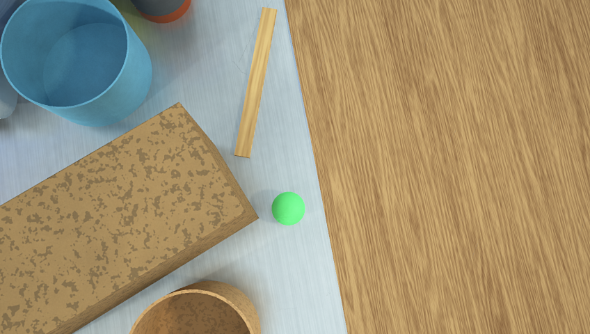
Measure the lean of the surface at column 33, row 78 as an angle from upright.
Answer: about 0°
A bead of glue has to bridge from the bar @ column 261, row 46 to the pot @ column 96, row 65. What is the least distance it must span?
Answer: about 0.089 m
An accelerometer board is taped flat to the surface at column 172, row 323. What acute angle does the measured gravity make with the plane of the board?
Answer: about 90°
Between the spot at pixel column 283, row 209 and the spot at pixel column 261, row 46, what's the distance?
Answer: about 0.155 m
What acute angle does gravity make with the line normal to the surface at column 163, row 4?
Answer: about 90°
